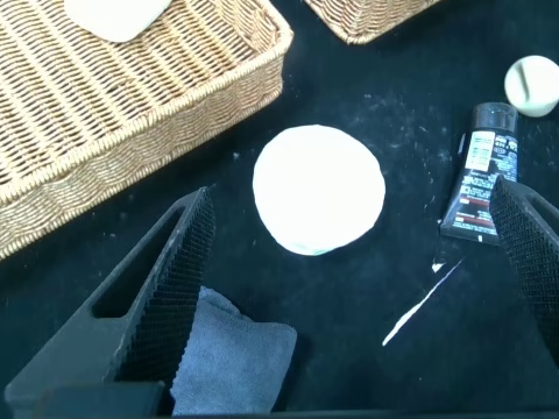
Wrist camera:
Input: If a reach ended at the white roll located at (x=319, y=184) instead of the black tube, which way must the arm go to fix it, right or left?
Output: Right
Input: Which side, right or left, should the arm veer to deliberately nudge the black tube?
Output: Right
